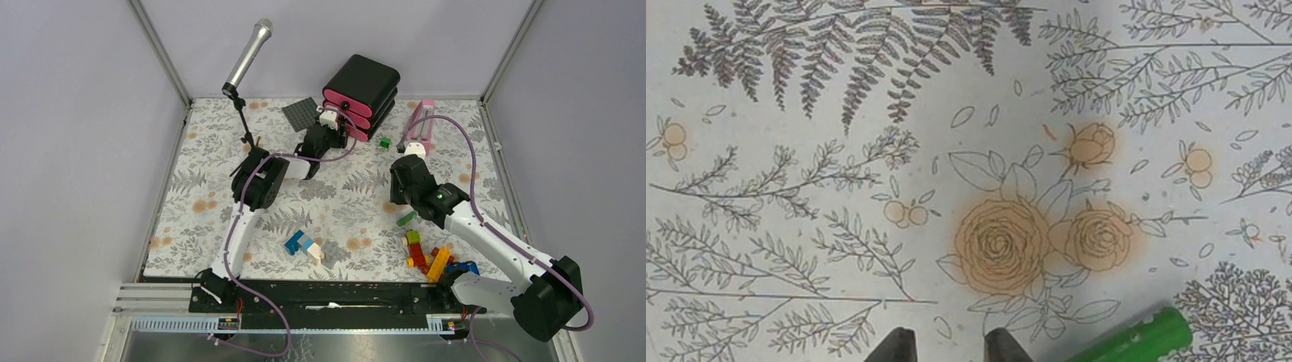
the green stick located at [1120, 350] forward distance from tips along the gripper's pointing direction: 61 millimetres
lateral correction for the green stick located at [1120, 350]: Right
